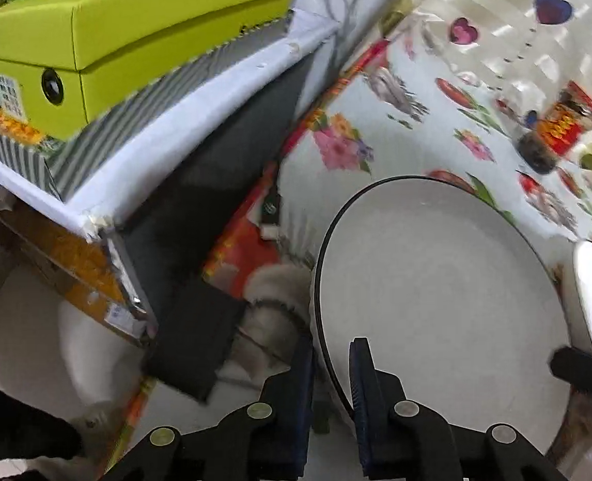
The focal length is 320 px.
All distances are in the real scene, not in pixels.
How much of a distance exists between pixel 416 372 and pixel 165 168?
0.188m

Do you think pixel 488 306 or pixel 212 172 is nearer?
pixel 488 306

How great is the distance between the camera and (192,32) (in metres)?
0.173

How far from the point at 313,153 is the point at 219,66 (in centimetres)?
12.8

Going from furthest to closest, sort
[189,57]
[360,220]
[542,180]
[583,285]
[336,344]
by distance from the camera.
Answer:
[542,180]
[583,285]
[189,57]
[360,220]
[336,344]

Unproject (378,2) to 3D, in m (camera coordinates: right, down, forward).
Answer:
(0.117, -0.384, 0.389)

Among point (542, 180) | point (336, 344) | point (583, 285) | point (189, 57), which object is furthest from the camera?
point (542, 180)

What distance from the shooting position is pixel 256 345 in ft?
0.432

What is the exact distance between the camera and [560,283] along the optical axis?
0.210m

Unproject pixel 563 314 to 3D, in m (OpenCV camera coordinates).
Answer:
(0.173, 0.045, 0.148)

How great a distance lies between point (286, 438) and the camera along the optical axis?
0.217ft

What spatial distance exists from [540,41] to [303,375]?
540mm

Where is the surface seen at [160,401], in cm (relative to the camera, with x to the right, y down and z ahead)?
(-5.6, 6.2, 10.7)

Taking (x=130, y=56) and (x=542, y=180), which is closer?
(x=130, y=56)

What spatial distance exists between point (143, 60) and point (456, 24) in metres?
0.458

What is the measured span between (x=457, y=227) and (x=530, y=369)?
0.103 meters

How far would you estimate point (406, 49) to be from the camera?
1.093ft

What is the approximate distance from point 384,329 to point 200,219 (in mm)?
227

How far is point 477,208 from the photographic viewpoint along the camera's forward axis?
180 mm

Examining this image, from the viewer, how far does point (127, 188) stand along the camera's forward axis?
0.165 meters

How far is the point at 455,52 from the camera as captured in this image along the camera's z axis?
0.399 metres

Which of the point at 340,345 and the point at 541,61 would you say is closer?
the point at 340,345

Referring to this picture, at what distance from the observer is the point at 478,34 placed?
35.4cm
